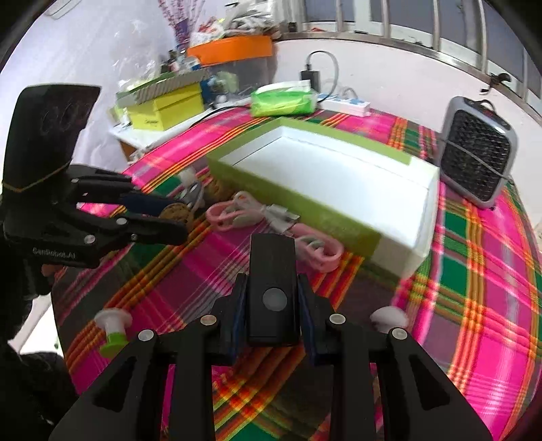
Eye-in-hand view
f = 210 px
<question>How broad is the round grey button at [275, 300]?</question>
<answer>about 1.3 cm</answer>
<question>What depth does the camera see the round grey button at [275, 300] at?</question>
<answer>about 10.2 cm</answer>
